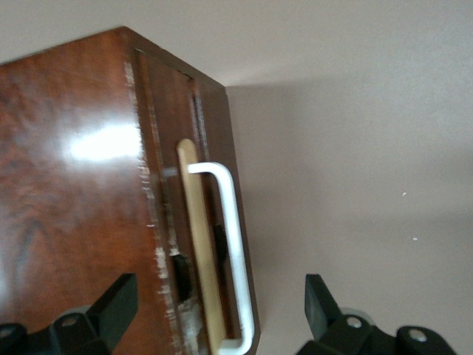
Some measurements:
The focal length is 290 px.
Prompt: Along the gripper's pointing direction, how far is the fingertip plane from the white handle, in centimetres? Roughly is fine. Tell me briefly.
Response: Something like 7 cm.

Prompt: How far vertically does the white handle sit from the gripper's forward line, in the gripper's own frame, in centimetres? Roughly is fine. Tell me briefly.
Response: Move 4 cm up.

